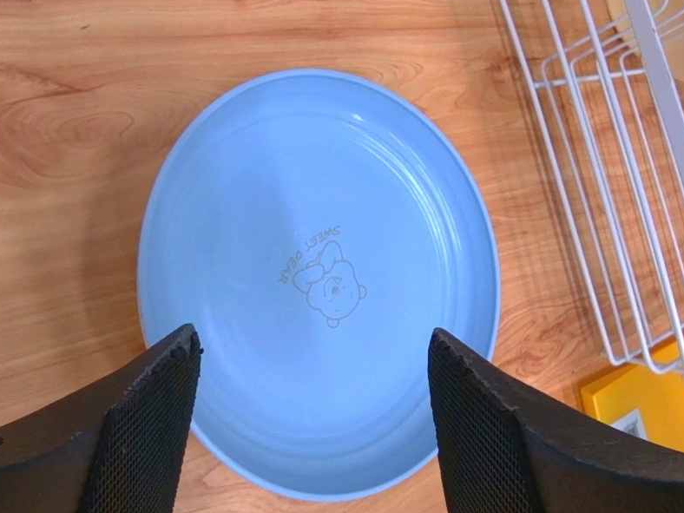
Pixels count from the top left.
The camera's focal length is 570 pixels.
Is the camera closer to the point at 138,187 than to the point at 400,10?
yes
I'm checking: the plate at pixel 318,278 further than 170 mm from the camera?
yes
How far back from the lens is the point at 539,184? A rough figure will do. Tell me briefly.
398 mm or so.
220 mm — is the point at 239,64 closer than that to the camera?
no
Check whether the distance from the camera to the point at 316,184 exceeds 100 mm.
yes
